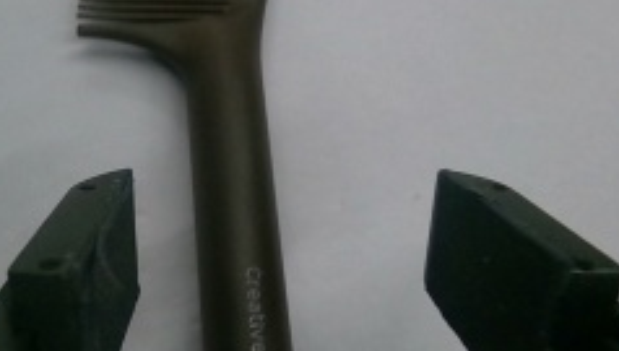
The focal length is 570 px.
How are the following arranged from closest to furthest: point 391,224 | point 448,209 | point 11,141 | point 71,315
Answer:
point 71,315 < point 448,209 < point 11,141 < point 391,224

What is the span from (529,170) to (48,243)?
0.142 metres

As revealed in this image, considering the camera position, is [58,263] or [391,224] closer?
[58,263]

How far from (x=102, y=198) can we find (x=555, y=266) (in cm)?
6.5

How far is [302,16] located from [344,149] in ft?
0.135

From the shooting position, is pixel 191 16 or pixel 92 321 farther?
pixel 191 16

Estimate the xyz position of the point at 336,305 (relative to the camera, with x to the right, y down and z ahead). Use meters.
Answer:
(0.006, 0.032, 0.141)

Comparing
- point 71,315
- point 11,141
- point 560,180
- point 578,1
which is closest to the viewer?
point 71,315

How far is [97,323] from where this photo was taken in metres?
0.073

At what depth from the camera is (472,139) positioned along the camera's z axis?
0.171m

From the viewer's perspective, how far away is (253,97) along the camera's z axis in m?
0.140

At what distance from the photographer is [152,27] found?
0.141 metres

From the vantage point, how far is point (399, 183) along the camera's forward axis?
15.8 cm

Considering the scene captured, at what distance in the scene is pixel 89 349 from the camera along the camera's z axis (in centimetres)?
6.9

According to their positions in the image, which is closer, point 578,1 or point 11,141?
point 11,141

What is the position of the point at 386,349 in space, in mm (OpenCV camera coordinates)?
(18, 43, 142)

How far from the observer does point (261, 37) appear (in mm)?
153

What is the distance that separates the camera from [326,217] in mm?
148

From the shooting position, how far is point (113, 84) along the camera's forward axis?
0.139 meters

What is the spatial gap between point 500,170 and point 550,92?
0.034 metres

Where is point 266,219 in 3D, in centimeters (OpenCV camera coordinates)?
(-1.0, 1.0, 12.8)

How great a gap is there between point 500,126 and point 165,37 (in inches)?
3.95

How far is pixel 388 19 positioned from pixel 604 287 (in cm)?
11.8
